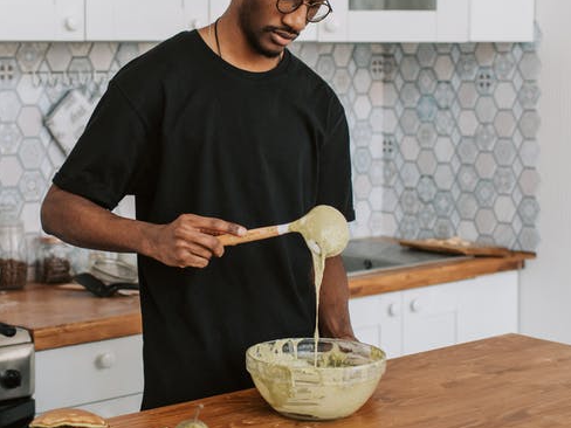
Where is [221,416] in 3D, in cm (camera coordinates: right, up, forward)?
(-11, -36, 235)

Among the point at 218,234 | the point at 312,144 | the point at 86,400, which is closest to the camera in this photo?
the point at 218,234

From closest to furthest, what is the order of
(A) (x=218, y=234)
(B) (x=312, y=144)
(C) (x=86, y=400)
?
(A) (x=218, y=234), (B) (x=312, y=144), (C) (x=86, y=400)

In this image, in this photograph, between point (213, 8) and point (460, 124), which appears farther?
point (460, 124)

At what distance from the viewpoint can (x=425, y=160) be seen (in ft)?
15.9

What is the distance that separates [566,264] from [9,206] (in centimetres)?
180

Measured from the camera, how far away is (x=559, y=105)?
4.37 metres

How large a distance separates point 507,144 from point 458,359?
1845mm

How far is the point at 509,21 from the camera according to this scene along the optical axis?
14.2 feet

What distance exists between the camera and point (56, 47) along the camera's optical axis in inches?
158

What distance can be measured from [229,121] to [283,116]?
4.7 inches

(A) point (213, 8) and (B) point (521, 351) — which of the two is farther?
(A) point (213, 8)

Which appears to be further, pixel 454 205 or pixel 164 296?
pixel 454 205

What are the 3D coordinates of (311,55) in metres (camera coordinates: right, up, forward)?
(0.09, 0.55, 4.70)

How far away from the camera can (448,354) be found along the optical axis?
2.88m

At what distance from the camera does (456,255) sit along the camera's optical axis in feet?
15.0

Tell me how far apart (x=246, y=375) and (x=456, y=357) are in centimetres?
48

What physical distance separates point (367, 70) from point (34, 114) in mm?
1415

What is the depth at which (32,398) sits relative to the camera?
10.7 ft

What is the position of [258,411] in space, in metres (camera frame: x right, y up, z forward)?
(-0.05, -0.35, 2.39)

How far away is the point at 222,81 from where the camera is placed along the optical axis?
257cm

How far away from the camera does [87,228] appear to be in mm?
2448

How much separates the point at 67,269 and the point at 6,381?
2.63ft
